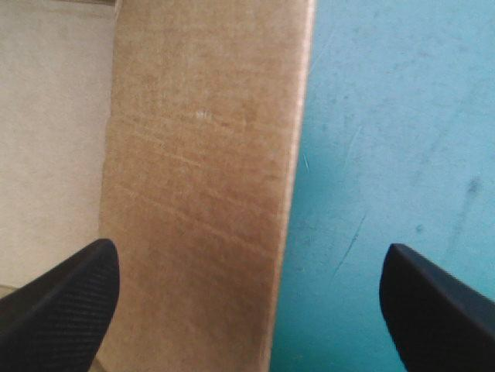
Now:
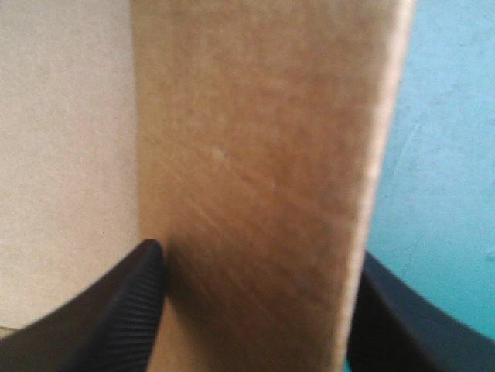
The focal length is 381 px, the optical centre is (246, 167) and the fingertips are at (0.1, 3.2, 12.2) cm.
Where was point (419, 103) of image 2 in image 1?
[361, 112]
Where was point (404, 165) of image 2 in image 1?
[352, 157]
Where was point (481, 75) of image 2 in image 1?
[402, 93]
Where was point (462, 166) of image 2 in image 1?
[393, 158]
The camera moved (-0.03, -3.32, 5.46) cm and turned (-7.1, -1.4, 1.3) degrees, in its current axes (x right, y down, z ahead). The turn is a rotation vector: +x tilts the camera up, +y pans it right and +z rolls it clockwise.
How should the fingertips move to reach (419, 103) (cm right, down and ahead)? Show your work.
Match in image 1: (361, 112)
Lens distortion: small
Corrected for the turn = (361, 112) rotated by (7.1, 1.4, -1.3) degrees = (373, 59)
Parallax in x = 373 - 419 = -46 px
Pixels from centre = 373 - 246 = 127 px
Depth = (focal length · move right - pixels from centre · move ahead) / parallax = (381 · (-0.03) - 127 · 5.46) / (-46) = (-11.43 - 693.42) / (-46) = -704.85 / (-46) = 15.3 cm
Right of the camera = (x - centre x) · depth / focal length = (419 - 246) · 15.3 / 381 = 6.9 cm
Down from the camera = (y - centre y) · depth / focal length = (103 - 167) · 15.3 / 381 = -2.6 cm
From the fingertips = (right, down, depth) - fingertips = (6.9, -2.6, 15.3) - (0.1, 3.2, 12.2) = (6.8, -5.8, 3.1) cm
Between the fingers? no
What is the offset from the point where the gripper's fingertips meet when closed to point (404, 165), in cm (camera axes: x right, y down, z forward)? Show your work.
Match in image 1: (352, 157)
Lens distortion: small
Corrected for the turn = (352, 157) rotated by (7.1, 1.4, -1.3) degrees = (363, 107)
Parallax in y = 107 - 165 = -58 px
Pixels from centre = 107 - 167 = -60 px
Depth = (focal length · move down - pixels from centre · move ahead) / parallax = (381 · (-3.32) - (-60) · 5.46) / (-58) = (-1264.92 - (-327.6)) / (-58) = -937.32 / (-58) = 16.2 cm
Right of the camera = (x - centre x) · depth / focal length = (404 - 246) · 16.2 / 381 = 6.7 cm
Down from the camera = (y - centre y) · depth / focal length = (165 - 167) · 16.2 / 381 = -0.1 cm
From the fingertips = (right, down, depth) - fingertips = (6.7, -0.1, 16.2) - (0.1, 3.2, 12.2) = (6.6, -3.3, 4.0) cm
Between the fingers? no
